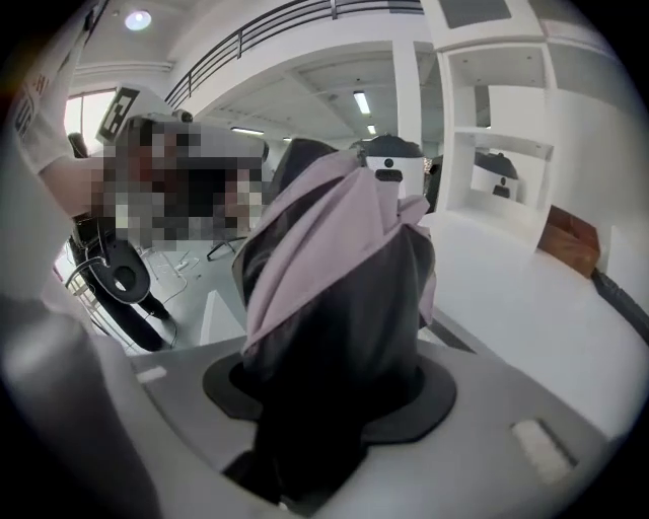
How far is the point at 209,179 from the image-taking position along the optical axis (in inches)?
4.52

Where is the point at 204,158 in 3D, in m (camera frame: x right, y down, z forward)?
(-0.105, -0.083, 0.097)

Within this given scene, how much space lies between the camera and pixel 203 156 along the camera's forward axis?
0.312 feet

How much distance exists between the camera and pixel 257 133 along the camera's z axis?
11.623 feet

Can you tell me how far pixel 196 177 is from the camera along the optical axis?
107mm

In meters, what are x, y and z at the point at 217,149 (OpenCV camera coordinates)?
(-0.090, -0.088, 0.095)

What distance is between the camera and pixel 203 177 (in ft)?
0.363

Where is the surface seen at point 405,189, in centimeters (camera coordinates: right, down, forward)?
(47.3, -40.4, 82.3)

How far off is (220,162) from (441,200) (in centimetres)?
52.9

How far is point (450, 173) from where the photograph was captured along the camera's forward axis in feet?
1.088

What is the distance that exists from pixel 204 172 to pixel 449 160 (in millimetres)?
536

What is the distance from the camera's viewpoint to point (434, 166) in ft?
3.422

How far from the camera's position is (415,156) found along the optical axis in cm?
73.2

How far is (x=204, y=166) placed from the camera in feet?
0.338
